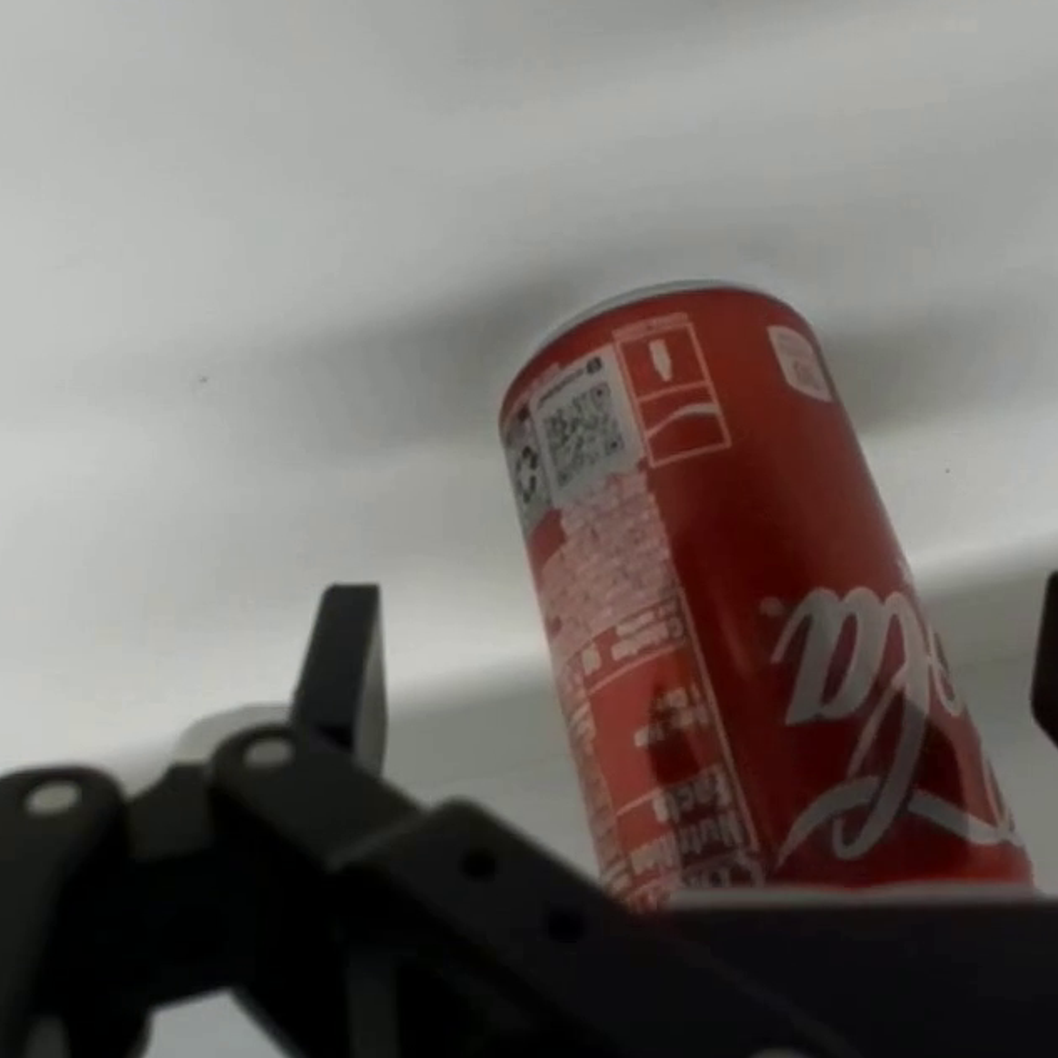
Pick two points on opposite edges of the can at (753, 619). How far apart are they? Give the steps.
True span ≈ 5.5 cm
Endpoints: (561, 698), (903, 559)
Span in the image = √((903 − 561)² + (698 − 559)²) = 369 px
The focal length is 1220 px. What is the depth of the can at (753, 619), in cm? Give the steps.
Distance = focal length × true span ÷ span in the image = 1220 × 5.5 ÷ 369 = 18.2 cm
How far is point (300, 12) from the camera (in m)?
0.142
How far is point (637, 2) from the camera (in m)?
0.149
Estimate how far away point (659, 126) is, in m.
0.167
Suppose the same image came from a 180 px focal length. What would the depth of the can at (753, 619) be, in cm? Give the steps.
Distance = focal length × true span ÷ span in the image = 180 × 5.5 ÷ 369 = 2.7 cm
